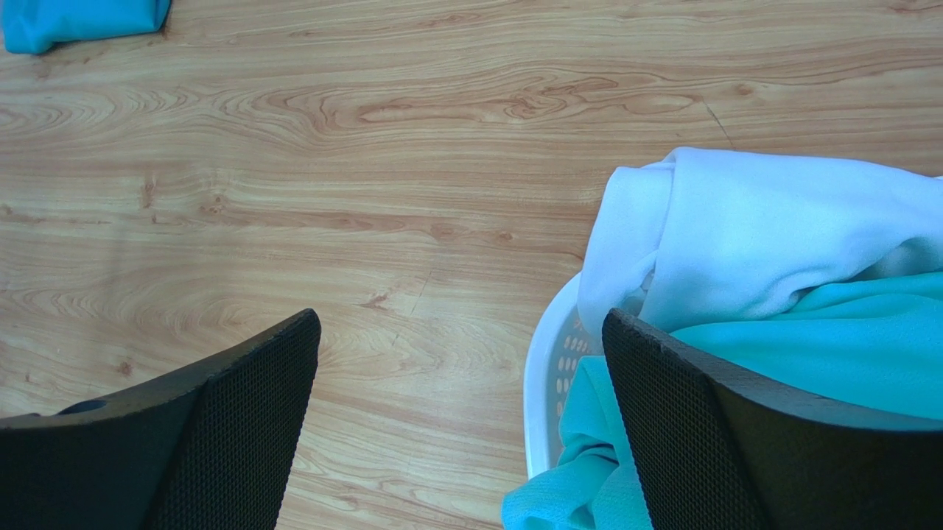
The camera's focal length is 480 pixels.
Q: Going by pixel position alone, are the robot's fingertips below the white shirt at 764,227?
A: Yes.
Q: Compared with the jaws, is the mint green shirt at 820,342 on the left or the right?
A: Right.
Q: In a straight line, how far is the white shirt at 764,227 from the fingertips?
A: Roughly 13.2 centimeters.
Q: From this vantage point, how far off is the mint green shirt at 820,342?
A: Roughly 17.6 centimeters.
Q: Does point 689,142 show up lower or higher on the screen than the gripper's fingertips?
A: Higher.
